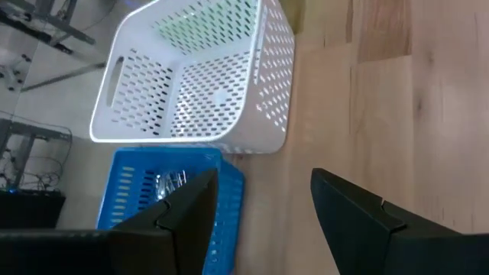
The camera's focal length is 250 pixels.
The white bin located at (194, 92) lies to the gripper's left.
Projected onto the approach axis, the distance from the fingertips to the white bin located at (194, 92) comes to 21.2 cm.
